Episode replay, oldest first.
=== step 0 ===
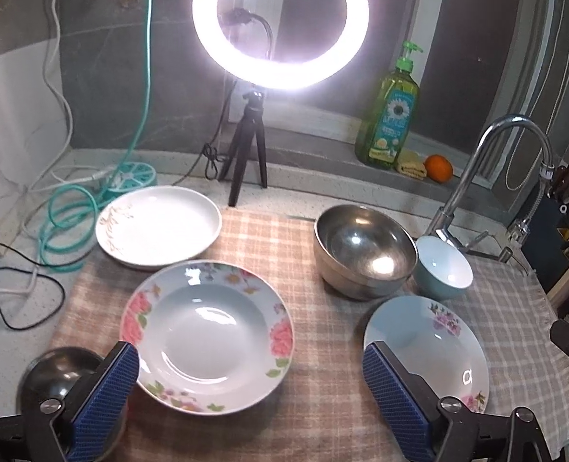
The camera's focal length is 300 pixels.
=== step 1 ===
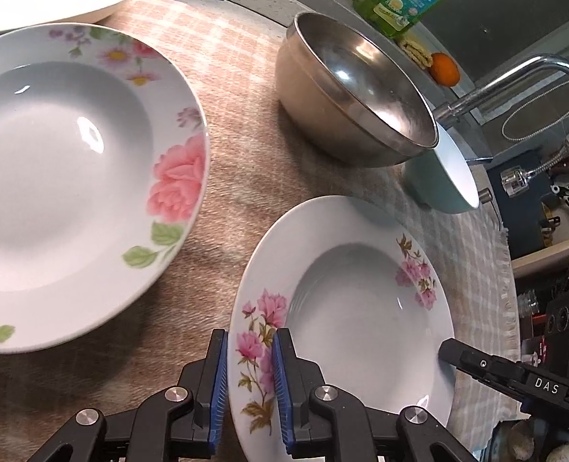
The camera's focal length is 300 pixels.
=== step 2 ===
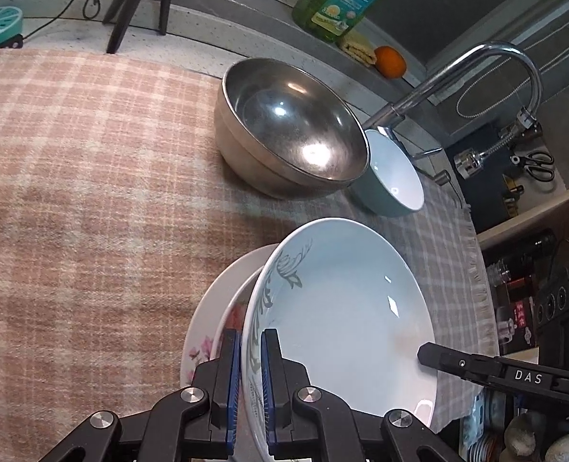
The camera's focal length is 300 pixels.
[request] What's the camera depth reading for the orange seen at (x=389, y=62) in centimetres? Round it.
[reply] Estimated at 49 cm.
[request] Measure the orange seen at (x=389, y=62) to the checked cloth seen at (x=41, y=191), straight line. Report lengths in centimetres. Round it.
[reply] 59 cm
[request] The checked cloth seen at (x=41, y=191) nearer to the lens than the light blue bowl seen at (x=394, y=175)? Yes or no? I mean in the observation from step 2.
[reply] Yes
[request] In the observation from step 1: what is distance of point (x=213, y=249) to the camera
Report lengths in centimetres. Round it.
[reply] Point (x=213, y=249) sits about 15 cm away.
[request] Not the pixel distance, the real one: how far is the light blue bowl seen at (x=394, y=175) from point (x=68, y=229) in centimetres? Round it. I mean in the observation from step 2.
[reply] Somewhere around 36 cm.
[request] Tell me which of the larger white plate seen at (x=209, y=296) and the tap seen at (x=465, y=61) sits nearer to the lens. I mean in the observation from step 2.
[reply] the larger white plate
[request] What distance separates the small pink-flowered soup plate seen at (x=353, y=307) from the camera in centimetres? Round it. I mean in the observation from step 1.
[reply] The depth is 18 cm.
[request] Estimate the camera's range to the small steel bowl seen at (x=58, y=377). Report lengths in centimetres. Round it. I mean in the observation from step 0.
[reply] 18 cm, roughly.
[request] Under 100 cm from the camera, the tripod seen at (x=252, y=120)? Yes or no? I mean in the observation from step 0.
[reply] Yes
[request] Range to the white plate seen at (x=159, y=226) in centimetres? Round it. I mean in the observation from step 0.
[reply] About 41 cm from the camera.
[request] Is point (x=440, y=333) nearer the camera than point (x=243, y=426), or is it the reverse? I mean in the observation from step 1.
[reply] Point (x=243, y=426) is closest.
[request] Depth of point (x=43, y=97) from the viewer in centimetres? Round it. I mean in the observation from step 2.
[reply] I'd say 18 cm.
